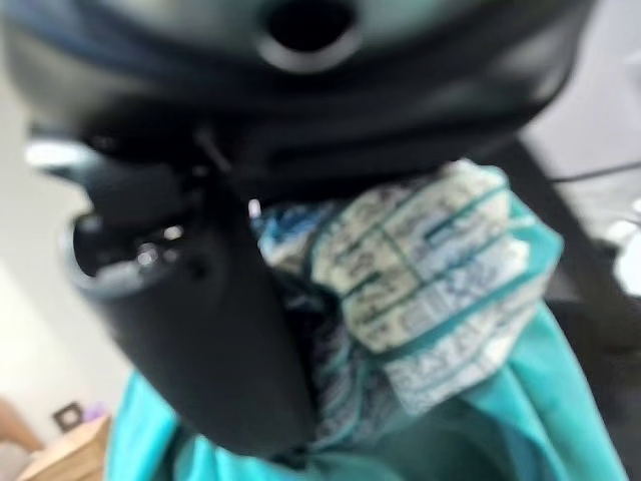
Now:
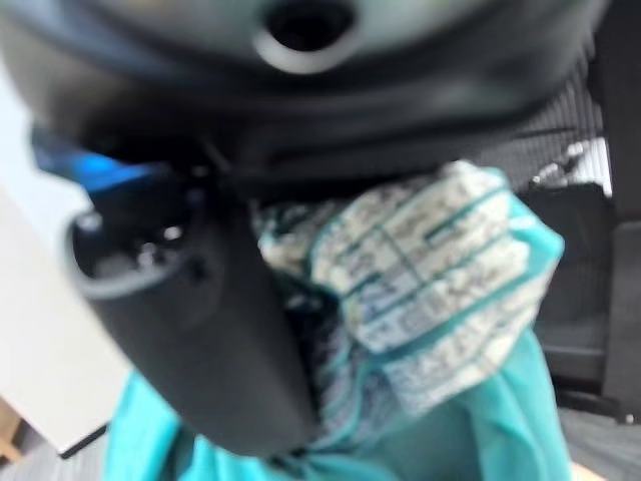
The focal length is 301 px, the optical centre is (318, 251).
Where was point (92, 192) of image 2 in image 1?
on the gripper
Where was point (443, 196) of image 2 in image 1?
moved
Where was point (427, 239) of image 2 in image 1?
moved
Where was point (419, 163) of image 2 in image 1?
on the gripper
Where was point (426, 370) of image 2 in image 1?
moved
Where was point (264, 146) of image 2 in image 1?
on the gripper
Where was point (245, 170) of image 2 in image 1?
on the gripper
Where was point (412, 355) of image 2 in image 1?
moved
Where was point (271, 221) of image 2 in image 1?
moved
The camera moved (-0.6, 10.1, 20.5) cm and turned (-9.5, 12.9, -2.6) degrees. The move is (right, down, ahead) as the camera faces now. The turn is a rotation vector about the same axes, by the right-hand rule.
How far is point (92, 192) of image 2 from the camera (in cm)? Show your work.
Match in image 1: it moves with the camera, so can't triangulate
Estimated depth: about 6.5 cm
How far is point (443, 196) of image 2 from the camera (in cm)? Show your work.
Match in image 1: it moved, so can't triangulate
Estimated depth: about 7.9 cm
